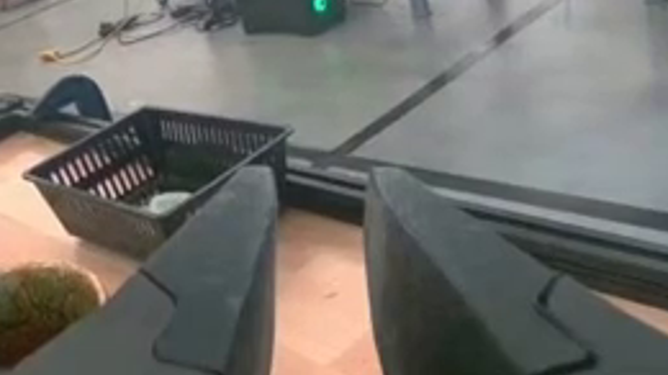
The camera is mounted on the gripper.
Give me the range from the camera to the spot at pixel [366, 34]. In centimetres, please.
368.6 cm
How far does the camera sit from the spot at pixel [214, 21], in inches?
171.7 in
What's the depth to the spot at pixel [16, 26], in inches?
176.8 in
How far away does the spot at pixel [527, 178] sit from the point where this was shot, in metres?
2.288 m
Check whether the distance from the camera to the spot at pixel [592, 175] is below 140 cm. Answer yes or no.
No
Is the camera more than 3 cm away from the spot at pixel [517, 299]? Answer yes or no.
Yes
